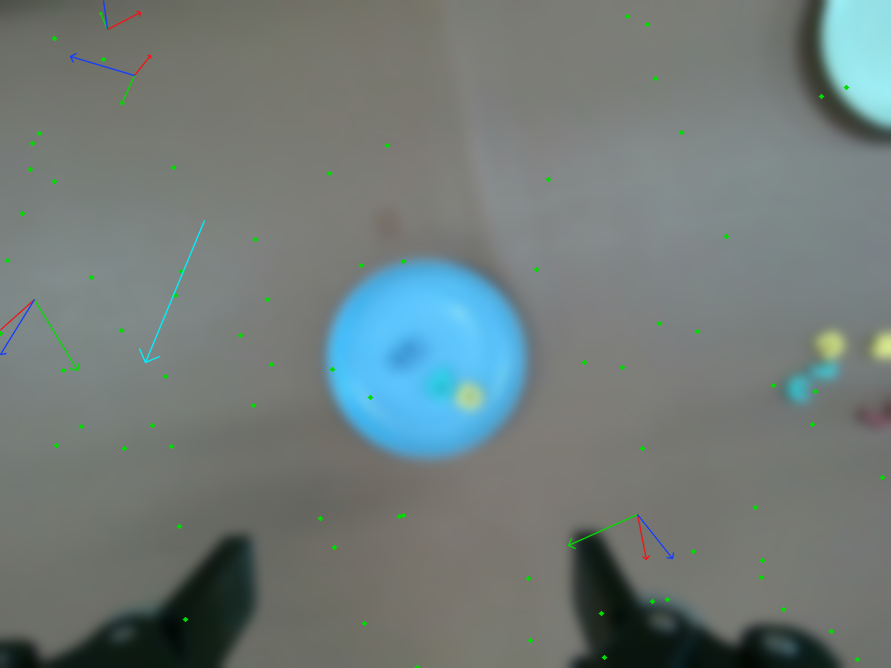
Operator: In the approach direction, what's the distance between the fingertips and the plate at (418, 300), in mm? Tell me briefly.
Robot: 400 millimeters in the pointing direction.
